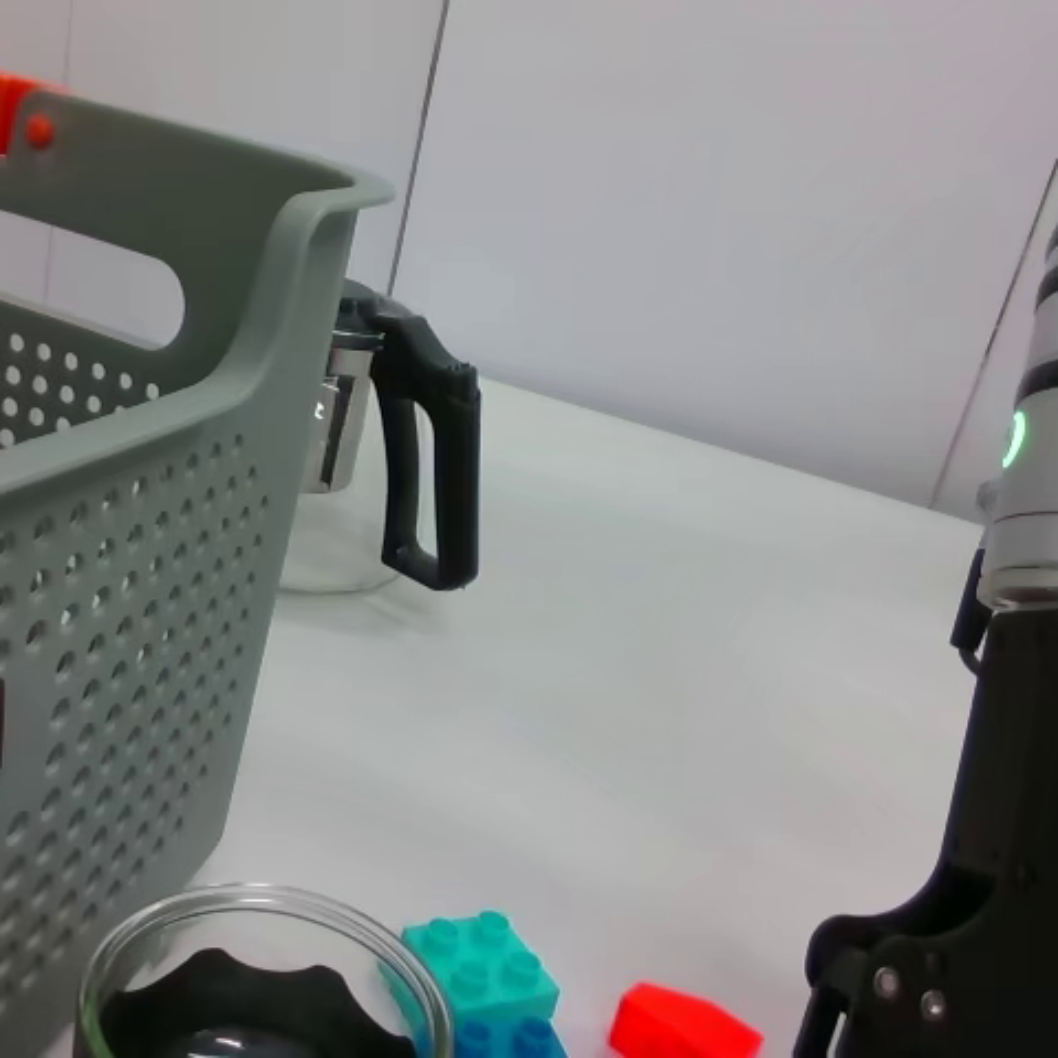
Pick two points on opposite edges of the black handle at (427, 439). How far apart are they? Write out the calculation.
Real size ≈ 11.1 cm
Edge pixels: (419, 317), (439, 590)
Size in pixels = √((439 − 419)² + (590 − 317)²) = 274 px
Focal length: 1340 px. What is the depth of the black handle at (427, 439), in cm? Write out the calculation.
Distance = focal length × real size ÷ size in pixels = 1340 × 11.1 ÷ 274 = 54.3 cm
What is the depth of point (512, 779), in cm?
46.4
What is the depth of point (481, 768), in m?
0.468
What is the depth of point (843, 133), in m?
0.845
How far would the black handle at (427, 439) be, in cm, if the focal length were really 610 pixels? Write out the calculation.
Distance = focal length × real size ÷ size in pixels = 610 × 11.1 ÷ 274 = 24.7 cm
